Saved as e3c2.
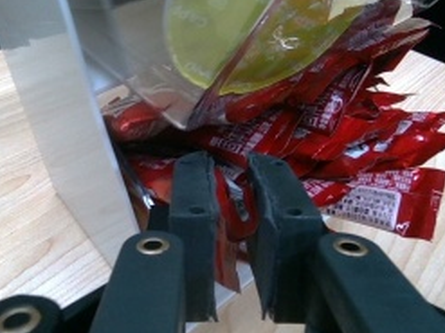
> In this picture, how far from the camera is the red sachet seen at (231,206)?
Roughly 10 cm
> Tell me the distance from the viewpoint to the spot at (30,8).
Roughly 12 cm
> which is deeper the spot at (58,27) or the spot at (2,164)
The spot at (2,164)
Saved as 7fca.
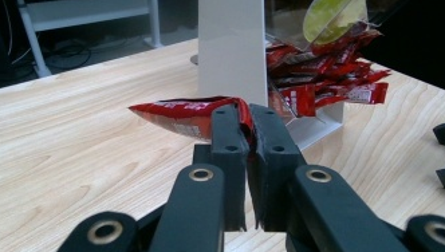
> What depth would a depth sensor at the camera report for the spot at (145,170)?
Roughly 29 cm
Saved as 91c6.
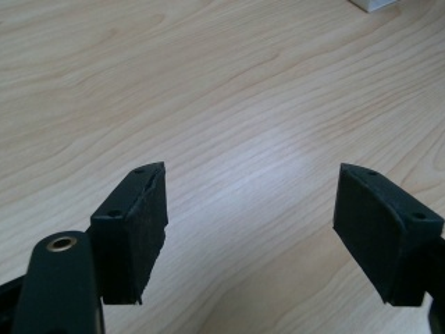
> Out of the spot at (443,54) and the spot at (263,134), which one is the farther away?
The spot at (443,54)
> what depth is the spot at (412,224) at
Roughly 7 cm
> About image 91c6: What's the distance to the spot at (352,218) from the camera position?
Roughly 9 cm
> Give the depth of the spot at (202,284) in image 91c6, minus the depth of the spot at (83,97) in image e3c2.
2 cm
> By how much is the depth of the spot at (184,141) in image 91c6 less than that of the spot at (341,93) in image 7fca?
7 cm
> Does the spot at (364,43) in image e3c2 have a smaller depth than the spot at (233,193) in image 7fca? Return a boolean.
False
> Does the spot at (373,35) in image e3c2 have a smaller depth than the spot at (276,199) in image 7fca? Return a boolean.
False
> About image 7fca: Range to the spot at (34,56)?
Roughly 154 cm
